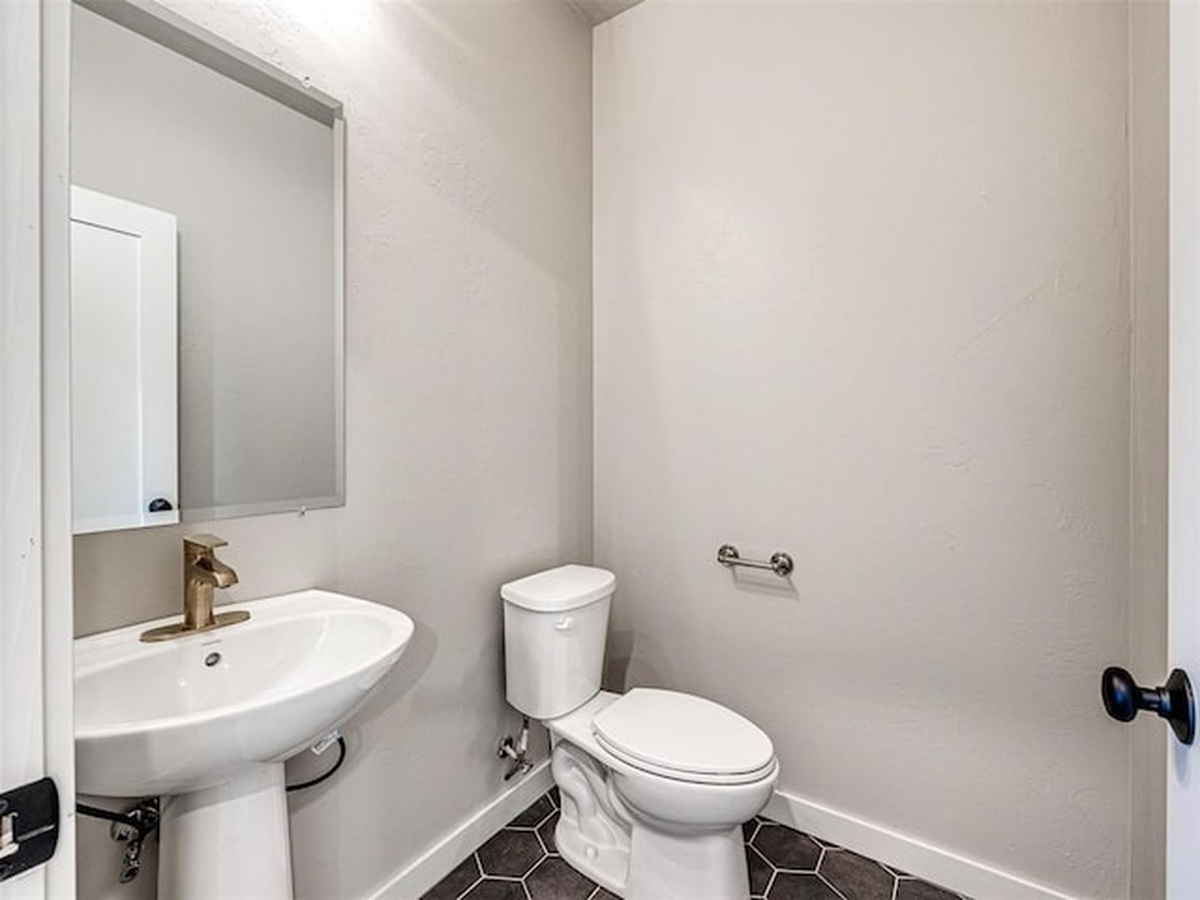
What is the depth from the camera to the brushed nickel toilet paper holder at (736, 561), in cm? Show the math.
Opposite edges: (716, 553), (794, 566)
Real span across the line of sight ≈ 24.1 cm
Span in the image = √((794 - 716)² + (566 - 553)²) = 79 px
Focal length ≈ 570 px
Depth = focal length × real span / span in the image = 570 × 24.1 / 79 = 173.9 cm
